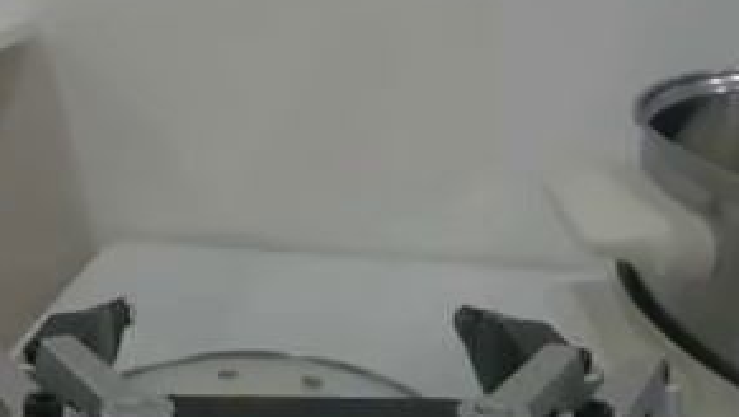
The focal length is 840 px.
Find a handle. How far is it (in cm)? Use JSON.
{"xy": [633, 227], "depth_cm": 30.3}
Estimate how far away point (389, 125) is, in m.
0.709
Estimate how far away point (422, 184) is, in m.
0.714
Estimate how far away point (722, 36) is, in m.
0.645
